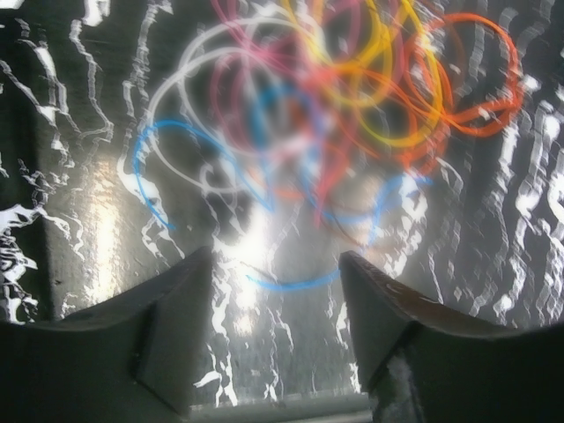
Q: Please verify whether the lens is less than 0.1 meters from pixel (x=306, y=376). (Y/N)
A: N
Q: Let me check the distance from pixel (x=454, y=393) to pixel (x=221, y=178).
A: The actual distance between pixel (x=454, y=393) and pixel (x=221, y=178) is close to 0.213 meters.
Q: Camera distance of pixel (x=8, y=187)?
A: Pixel (x=8, y=187) has a depth from the camera of 0.213 meters.
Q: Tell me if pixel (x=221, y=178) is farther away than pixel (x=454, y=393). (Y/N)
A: Y
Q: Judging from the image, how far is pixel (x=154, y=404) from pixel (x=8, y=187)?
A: distance from pixel (x=154, y=404) to pixel (x=8, y=187) is roughly 0.203 meters
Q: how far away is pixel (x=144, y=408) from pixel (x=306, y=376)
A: Pixel (x=144, y=408) lies at a distance from pixel (x=306, y=376) of about 0.242 meters.
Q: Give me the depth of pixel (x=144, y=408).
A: Pixel (x=144, y=408) appears at a camera distance of 0.077 meters.
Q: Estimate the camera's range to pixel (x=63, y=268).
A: The distance from the camera to pixel (x=63, y=268) comes out to 0.230 meters.
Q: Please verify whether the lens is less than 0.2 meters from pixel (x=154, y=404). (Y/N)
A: Y
